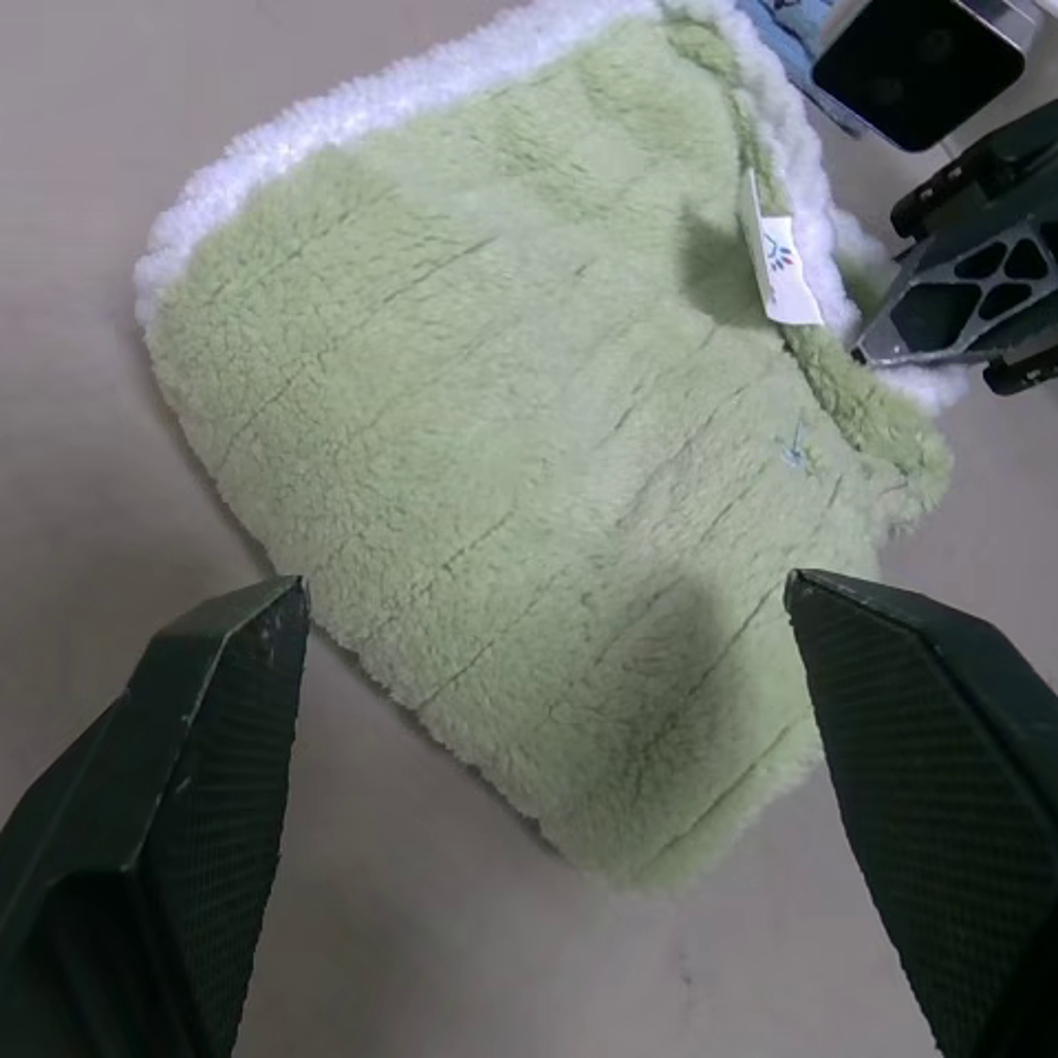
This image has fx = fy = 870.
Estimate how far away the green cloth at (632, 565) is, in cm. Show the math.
Physical size ≈ 12.1 cm
Opposite edges: (396, 128), (762, 805)
Size in pixels = √((762 − 396)² + (805 − 128)²) = 770 px
Distance from the camera = focal length × physical size ÷ size in pixels = 870 × 12.1 ÷ 770 = 13.7 cm
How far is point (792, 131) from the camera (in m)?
0.173
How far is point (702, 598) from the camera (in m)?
0.128
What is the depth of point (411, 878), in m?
0.118
